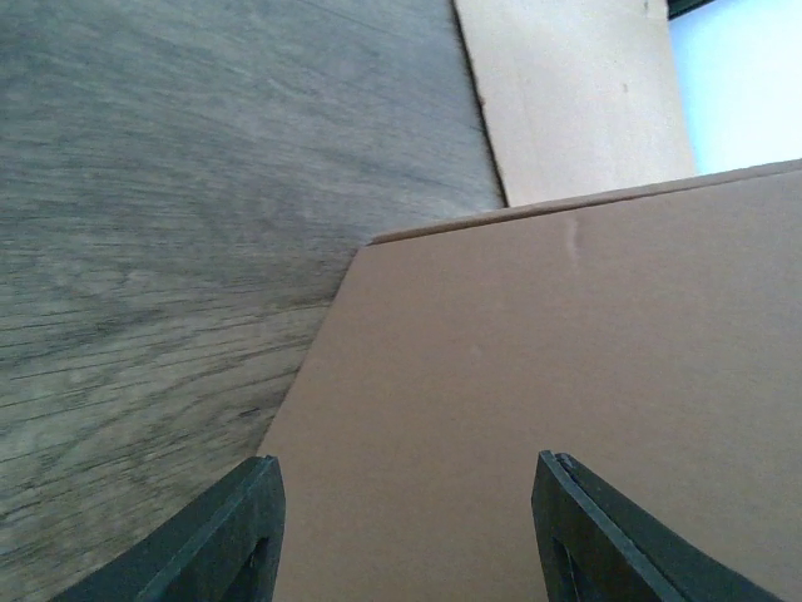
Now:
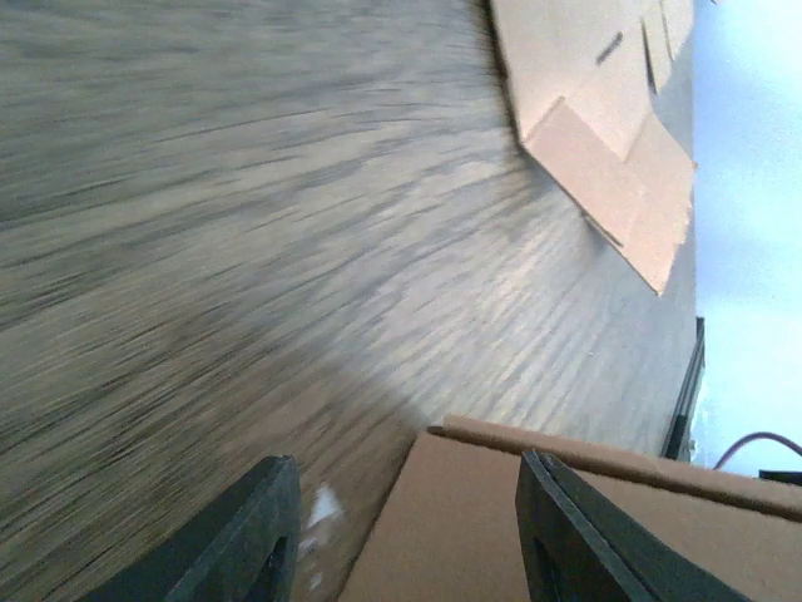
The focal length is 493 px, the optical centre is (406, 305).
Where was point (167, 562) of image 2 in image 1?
on the gripper
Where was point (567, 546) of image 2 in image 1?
on the gripper
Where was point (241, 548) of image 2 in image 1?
on the gripper
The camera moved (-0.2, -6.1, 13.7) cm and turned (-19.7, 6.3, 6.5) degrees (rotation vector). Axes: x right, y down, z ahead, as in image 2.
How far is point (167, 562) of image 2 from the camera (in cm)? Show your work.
Match in image 1: it moves with the camera, so can't triangulate
Depth by eye ≈ 5.9 cm
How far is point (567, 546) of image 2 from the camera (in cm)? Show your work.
Match in image 1: it moves with the camera, so can't triangulate
Depth by eye ≈ 7.3 cm
